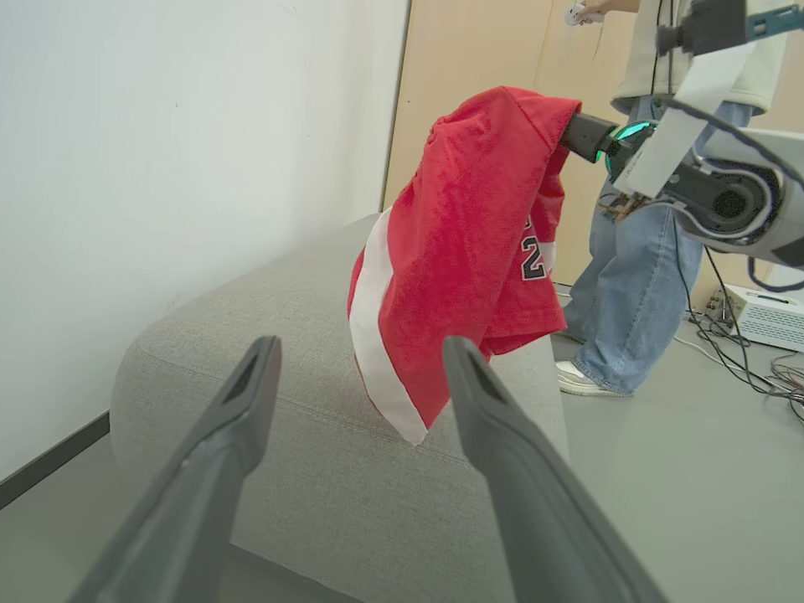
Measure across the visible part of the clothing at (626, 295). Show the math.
Real size ≈ 28.9 cm
Endpoints: (577, 280), (682, 312)
Apparent size = √((682 - 577)² + (312 - 280)²) = 110 px
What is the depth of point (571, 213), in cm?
173.8
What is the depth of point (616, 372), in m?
1.017
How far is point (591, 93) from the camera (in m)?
1.617
